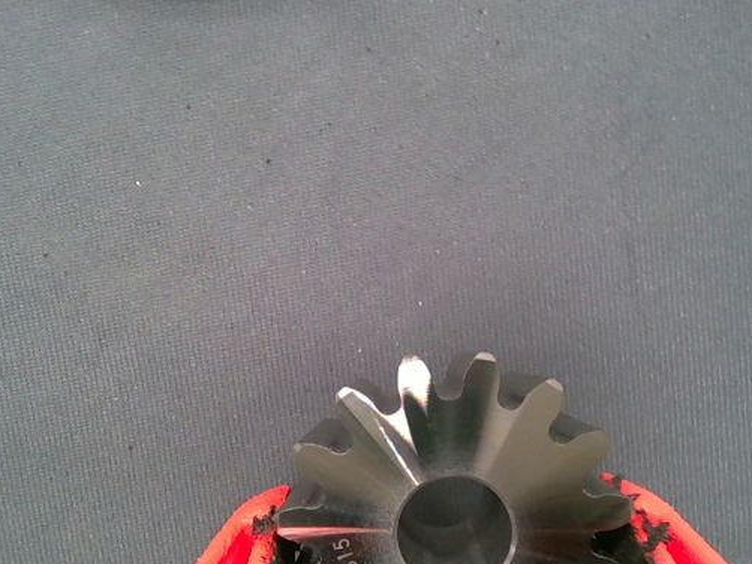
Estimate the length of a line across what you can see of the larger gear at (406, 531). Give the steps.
Actual span ≈ 4.2 cm
Edges: (279, 531), (596, 531)
Span in the image = 596 - 279 = 317 px
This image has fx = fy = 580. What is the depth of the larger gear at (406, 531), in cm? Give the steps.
Depth = focal length * actual span / span in the image = 580 * 4.2 / 317 = 7.7 cm
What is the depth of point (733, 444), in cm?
12.7
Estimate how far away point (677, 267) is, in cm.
12.5
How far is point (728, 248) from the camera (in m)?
0.12
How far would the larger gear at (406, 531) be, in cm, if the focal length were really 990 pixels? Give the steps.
Depth = focal length * actual span / span in the image = 990 * 4.2 / 317 = 13.1 cm
